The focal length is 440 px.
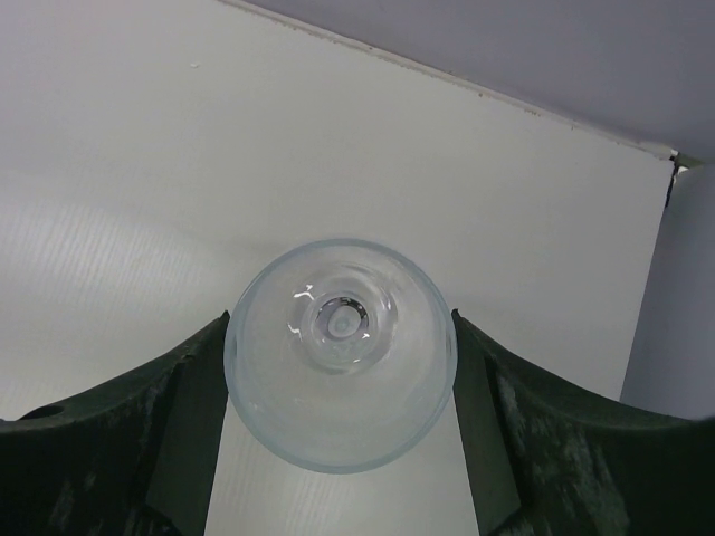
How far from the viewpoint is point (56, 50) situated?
32.5cm

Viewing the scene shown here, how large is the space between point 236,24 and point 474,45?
0.185m

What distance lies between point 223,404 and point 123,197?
25.1 cm

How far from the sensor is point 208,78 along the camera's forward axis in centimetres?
33.6

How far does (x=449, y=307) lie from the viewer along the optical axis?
0.344 meters

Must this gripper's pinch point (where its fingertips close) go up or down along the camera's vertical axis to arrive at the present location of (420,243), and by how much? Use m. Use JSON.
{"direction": "up", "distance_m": 0.040}

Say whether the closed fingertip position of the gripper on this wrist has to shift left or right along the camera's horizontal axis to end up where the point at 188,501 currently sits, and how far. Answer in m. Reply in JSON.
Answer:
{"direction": "left", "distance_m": 0.036}

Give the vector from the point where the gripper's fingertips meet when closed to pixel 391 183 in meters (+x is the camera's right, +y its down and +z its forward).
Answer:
(0.030, -0.088, 0.197)

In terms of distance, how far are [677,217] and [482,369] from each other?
38.5 centimetres

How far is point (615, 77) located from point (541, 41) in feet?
0.206

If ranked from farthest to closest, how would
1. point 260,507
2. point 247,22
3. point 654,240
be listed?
point 654,240
point 247,22
point 260,507

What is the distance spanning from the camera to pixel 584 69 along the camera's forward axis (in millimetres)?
314

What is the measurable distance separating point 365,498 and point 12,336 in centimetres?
27.9

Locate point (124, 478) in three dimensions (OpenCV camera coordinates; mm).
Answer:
(-43, 38, 79)

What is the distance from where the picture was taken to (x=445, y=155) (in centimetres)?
35.2

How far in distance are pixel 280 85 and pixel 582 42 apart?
217 millimetres

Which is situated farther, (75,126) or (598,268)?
(598,268)

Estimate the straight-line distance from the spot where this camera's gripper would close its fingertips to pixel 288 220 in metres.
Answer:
0.200

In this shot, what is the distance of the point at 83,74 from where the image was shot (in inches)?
12.84

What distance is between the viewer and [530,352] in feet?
1.142

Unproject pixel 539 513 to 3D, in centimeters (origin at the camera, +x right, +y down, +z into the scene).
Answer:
(3.0, 4.1, 7.3)

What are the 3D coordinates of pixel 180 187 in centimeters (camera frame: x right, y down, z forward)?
(-13.5, -6.3, 32.8)

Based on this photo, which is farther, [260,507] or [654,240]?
[654,240]

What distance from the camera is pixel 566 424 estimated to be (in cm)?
6.2

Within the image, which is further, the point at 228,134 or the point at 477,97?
the point at 477,97

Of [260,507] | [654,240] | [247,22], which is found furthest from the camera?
[654,240]

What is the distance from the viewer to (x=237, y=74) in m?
0.339
